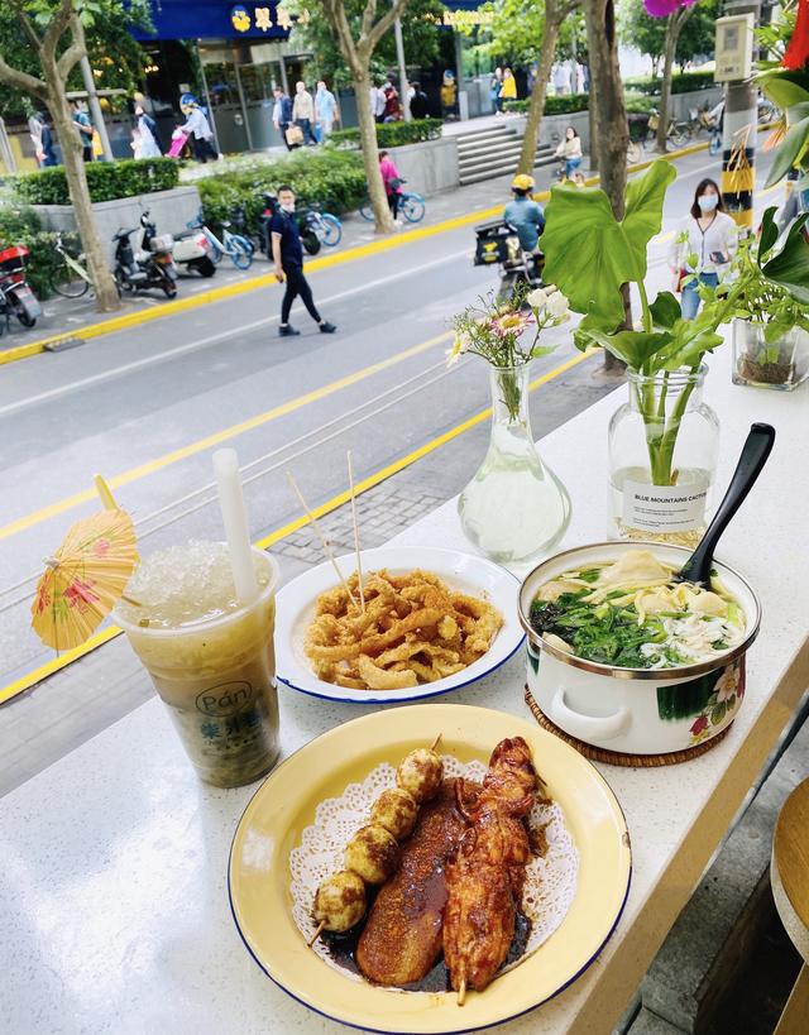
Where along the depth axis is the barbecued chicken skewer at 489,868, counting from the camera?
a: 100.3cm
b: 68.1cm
b: 68.1cm

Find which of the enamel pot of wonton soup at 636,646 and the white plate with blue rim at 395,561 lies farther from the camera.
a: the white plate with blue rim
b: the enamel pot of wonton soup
a: the white plate with blue rim

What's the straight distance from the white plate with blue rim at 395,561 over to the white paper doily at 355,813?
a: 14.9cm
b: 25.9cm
b: 25.9cm

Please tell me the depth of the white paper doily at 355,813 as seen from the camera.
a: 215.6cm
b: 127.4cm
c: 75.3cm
c: 75.3cm

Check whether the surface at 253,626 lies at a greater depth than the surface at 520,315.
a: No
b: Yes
a: No

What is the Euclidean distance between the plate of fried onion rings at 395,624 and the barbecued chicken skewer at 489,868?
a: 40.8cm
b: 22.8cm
b: 22.8cm

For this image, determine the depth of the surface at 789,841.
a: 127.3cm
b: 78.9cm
b: 78.9cm

